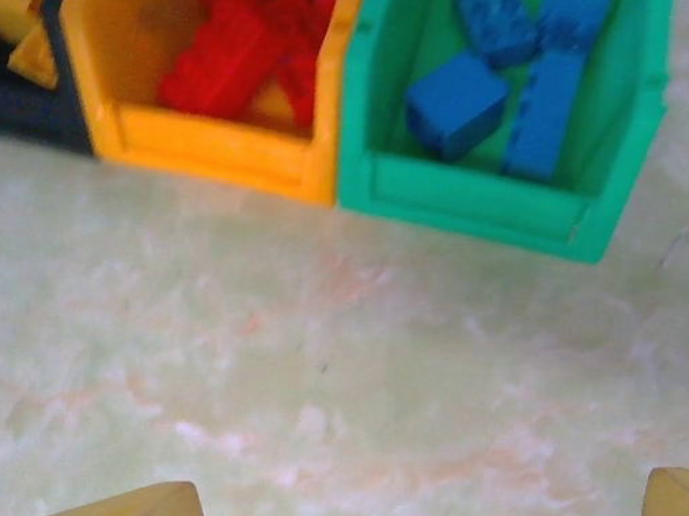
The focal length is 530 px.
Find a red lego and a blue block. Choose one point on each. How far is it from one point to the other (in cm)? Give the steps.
Red lego: at (237, 50), depth ≈ 25.0 cm
Blue block: at (493, 12), depth ≈ 27.4 cm
Offset across the image ≈ 13.0 cm
Depth offset = 27.4 − 25.0 = 2.4 cm
Distance = √(offset across the image² + depth offset²) = √(13.0² + 2.4²) = 13.2 cm
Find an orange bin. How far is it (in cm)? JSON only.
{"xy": [128, 16], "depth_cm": 23.9}
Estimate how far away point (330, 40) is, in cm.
20.7
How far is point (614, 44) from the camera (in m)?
0.25
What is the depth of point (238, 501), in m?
0.24
